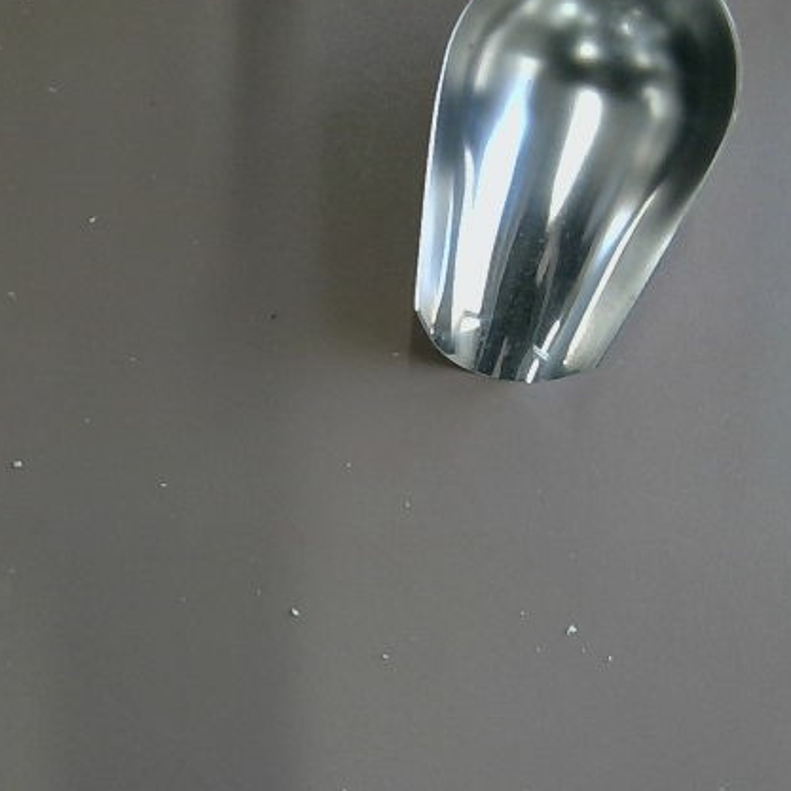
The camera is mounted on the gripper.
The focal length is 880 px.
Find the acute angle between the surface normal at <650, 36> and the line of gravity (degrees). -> 35°
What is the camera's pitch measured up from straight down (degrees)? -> 3°
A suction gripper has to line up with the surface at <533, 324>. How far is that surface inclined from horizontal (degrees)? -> 21°
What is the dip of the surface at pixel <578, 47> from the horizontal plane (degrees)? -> 19°
